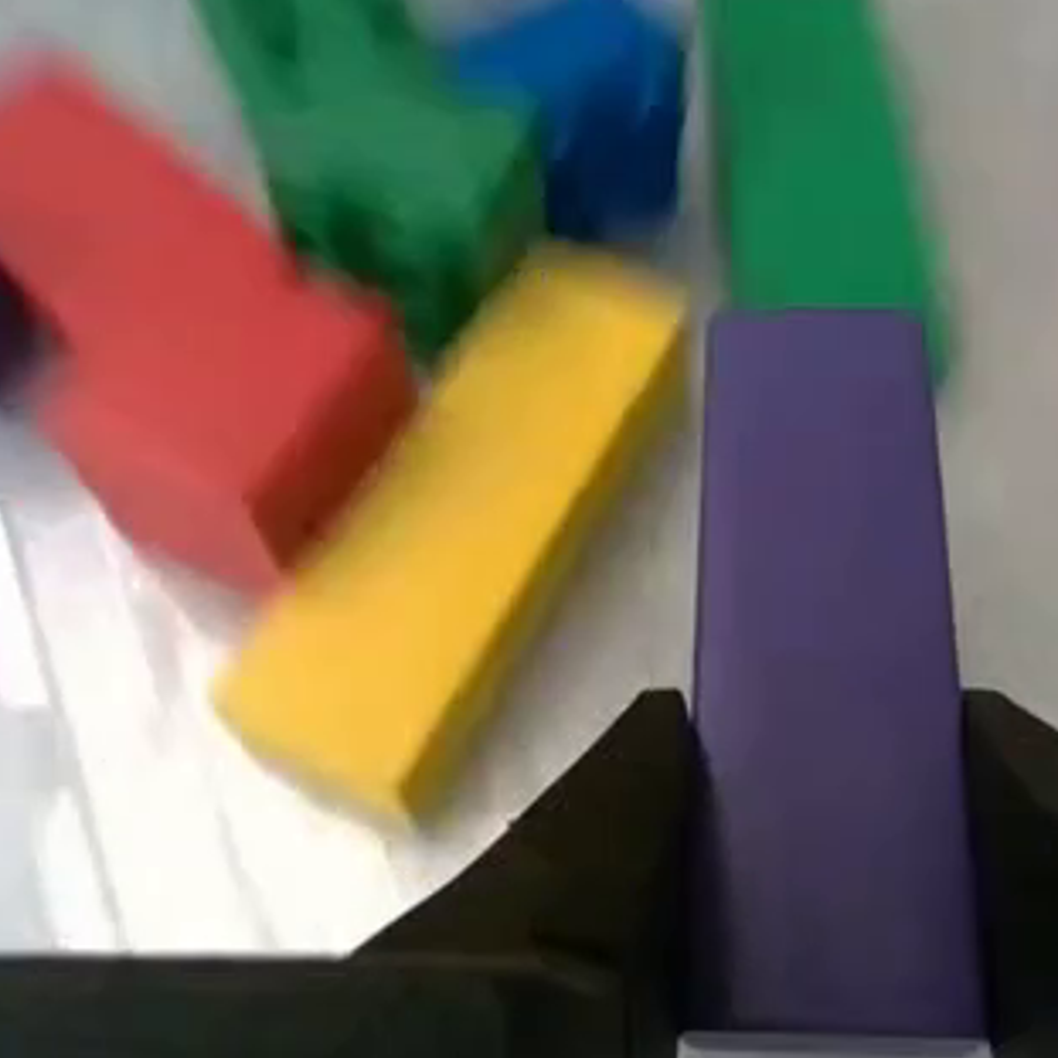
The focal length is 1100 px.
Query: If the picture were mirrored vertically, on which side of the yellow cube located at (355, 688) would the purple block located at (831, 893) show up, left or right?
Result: right
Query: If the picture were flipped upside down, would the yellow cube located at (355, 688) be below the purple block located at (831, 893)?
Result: yes
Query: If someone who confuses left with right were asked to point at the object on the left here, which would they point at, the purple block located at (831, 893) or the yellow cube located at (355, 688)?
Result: the purple block
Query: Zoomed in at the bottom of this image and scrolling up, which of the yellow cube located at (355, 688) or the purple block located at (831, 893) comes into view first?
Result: the purple block
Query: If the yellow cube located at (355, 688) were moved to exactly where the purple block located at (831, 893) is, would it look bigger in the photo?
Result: yes
